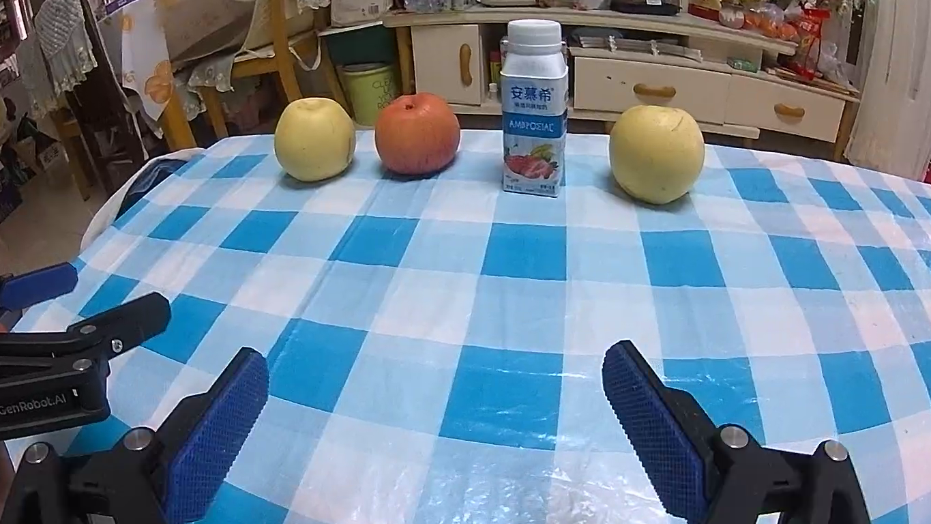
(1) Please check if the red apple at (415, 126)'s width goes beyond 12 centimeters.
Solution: Nope
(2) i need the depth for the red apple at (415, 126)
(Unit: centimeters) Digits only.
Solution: 34.6
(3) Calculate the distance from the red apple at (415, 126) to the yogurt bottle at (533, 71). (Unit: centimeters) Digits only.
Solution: 11.4
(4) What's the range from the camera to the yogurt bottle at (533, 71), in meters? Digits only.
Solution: 0.274
